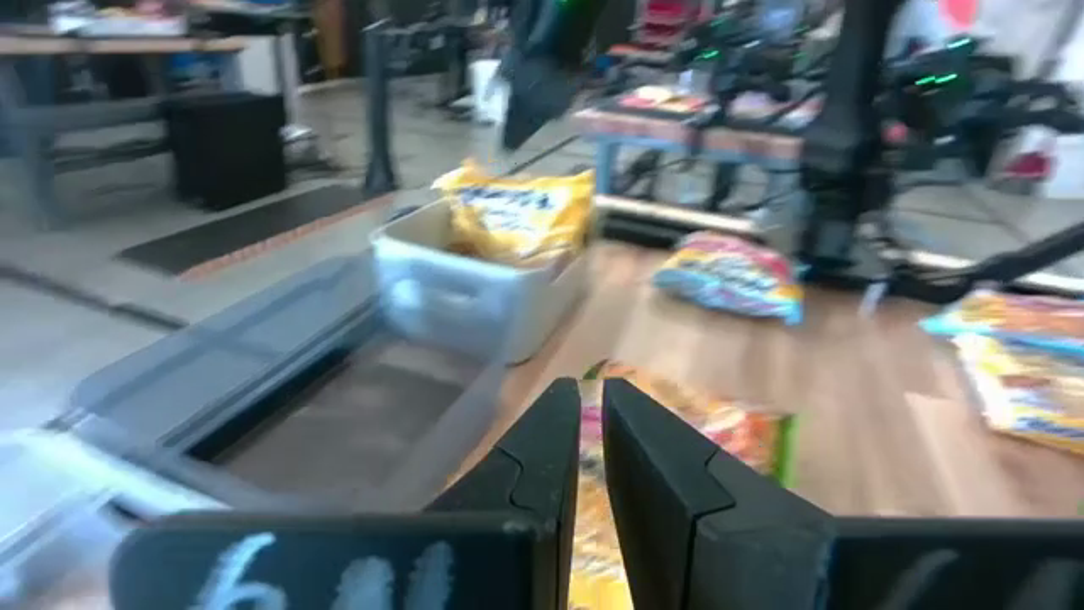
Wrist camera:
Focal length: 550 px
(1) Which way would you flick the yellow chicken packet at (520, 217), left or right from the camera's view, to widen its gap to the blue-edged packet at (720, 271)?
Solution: left
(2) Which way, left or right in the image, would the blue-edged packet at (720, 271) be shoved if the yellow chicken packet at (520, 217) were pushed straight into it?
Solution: right
